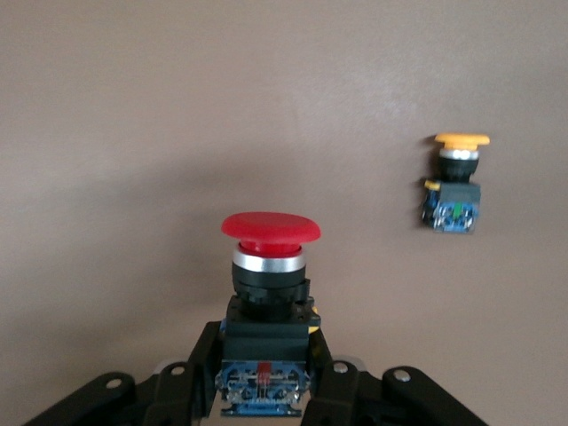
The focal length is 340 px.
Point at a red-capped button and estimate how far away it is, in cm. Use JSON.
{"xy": [269, 234], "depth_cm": 12.6}
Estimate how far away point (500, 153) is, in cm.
28.3
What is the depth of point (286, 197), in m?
0.29
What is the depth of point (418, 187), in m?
0.29
